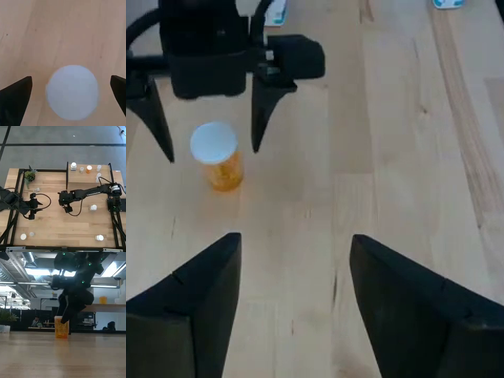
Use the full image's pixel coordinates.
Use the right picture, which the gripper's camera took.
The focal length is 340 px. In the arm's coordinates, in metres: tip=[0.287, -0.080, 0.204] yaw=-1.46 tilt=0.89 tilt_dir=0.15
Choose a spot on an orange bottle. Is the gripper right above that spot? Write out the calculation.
Orange bottle: pixel (219, 158)
Going straight down, the gripper lands at: (294, 342)
Gap right in the picture ≈ -0.063 m
Gap up in the picture ≈ 0.148 m
Picture right, in the arm's axes = (cos(yaw), sin(yaw)) = (cos(-1.46), sin(-1.46)) = (0.111, -0.994)
Picture up, in the arm's axes = (-sin(yaw), cos(yaw)) = (0.994, 0.111)
Move = gap right × picture right + gap up × picture up = -0.063 × (0.111, -0.994) + 0.148 × (0.994, 0.111) = (0.140, 0.079) m
Goal = tip + move = (0.287, -0.080) + (0.140, 0.079) = (0.427, -0.001) m
Length of the move = √(0.140² + 0.079²) = 0.161 m
Lined up (within 0.02 m)? 0.161 ≥ 0.02, so no
